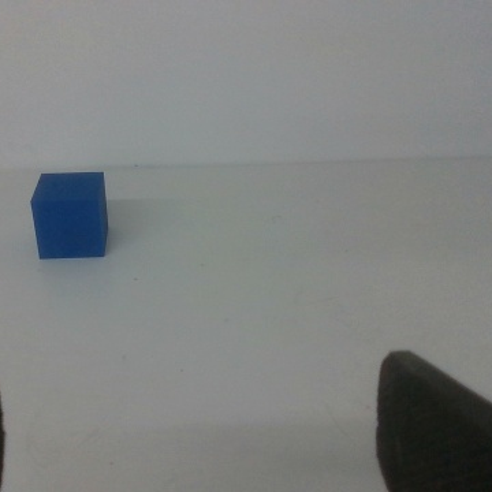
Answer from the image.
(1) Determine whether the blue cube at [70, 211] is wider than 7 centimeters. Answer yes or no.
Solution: no
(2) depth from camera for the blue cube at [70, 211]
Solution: About 46.8 centimeters from the camera.
